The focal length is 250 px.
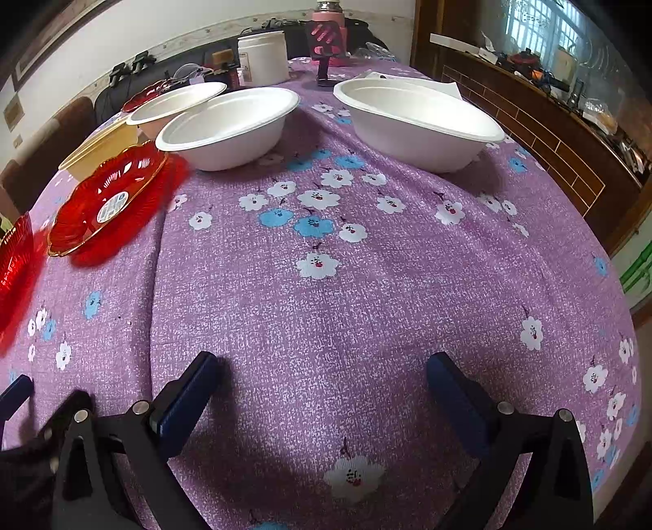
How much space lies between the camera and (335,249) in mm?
147

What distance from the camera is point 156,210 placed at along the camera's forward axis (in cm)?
16.9

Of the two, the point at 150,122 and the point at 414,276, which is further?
the point at 150,122

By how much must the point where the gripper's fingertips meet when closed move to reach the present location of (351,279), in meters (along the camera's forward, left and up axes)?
(0.006, -0.015, 0.037)

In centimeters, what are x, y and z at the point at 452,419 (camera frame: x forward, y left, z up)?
(7.6, -5.0, -5.3)

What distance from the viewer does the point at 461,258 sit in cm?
14.2

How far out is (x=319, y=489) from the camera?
0.081 m

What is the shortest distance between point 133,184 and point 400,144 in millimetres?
259

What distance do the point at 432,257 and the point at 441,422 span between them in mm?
95

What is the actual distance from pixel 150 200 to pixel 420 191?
21.3 centimetres

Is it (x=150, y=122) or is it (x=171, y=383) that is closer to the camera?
(x=171, y=383)

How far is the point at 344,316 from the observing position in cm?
12.5

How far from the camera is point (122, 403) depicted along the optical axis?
95 mm

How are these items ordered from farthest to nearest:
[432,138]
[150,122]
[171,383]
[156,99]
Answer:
[156,99] → [150,122] → [432,138] → [171,383]

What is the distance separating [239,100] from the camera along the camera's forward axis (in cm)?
20.7

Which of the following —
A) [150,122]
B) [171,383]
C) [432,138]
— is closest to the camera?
[171,383]

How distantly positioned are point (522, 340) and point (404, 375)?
82 mm

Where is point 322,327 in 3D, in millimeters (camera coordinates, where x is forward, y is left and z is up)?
(122, 0, -23)

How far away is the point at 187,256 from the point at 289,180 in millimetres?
94

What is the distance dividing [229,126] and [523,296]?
30.5 cm

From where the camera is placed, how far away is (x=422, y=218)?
0.160 metres

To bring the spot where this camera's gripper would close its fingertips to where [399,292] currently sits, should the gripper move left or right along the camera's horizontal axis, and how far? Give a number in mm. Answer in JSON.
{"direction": "right", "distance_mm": 41}

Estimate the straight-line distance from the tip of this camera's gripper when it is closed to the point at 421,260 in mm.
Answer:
78

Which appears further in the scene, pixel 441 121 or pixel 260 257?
pixel 441 121

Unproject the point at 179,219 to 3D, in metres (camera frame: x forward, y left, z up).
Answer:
(0.164, 0.107, 0.047)

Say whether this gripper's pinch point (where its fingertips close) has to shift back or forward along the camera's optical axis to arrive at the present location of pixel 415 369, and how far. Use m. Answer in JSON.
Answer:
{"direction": "back", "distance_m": 0.020}

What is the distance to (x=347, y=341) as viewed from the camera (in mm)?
118
